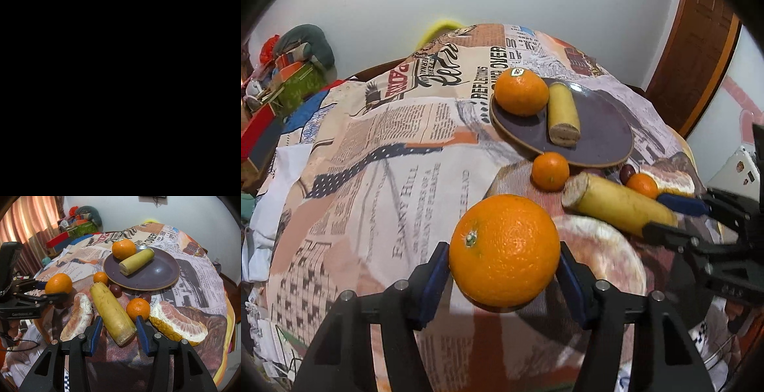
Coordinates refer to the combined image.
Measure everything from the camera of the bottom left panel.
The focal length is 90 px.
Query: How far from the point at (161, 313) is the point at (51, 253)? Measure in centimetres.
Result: ~129.9 centimetres
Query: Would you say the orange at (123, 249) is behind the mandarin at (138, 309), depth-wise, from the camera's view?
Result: yes
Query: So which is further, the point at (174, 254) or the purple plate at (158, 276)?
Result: the point at (174, 254)
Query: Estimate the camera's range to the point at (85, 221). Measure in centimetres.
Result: Close to 115.4 centimetres.
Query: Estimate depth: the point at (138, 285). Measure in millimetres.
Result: Around 180 millimetres.
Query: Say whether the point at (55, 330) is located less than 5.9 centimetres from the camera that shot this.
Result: no
